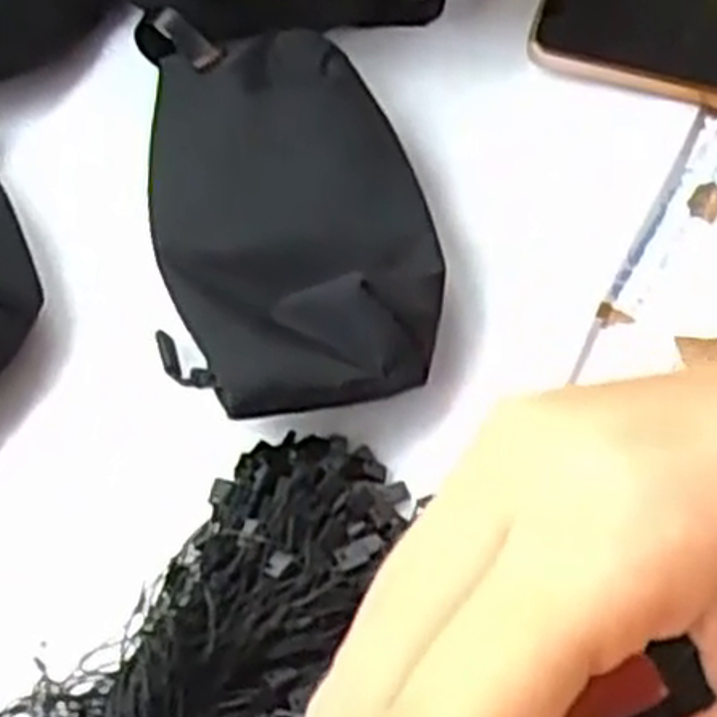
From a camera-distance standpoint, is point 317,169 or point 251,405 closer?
point 251,405

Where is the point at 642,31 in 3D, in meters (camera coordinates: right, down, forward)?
(0.134, -0.155, 0.536)

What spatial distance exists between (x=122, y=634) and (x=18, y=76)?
0.265m

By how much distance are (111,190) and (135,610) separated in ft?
0.610

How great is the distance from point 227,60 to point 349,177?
87mm

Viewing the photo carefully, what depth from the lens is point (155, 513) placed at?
40.5 cm

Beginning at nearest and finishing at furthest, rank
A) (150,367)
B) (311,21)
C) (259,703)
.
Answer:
(259,703), (150,367), (311,21)

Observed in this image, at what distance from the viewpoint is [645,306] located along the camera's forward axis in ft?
1.461

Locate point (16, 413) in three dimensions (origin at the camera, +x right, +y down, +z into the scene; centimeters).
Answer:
(-12.9, 2.1, 42.5)

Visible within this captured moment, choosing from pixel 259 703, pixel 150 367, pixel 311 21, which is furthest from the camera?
pixel 311 21

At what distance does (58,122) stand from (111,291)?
0.342ft

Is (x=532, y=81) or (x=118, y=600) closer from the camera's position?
(x=118, y=600)

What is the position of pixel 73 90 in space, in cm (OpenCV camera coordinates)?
(-13.0, -12.2, 51.3)

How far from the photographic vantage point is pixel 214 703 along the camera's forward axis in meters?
0.352

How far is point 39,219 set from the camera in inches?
18.39

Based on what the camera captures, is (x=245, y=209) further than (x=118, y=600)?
Yes

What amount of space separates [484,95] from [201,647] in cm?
28.8

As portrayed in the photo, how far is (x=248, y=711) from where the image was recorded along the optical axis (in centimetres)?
35.6

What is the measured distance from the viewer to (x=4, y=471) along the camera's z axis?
415mm

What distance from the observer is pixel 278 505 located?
0.383 m

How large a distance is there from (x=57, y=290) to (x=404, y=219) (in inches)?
5.53

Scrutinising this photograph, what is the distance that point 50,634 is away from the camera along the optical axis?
38.1 cm

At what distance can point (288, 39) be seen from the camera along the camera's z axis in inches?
18.25
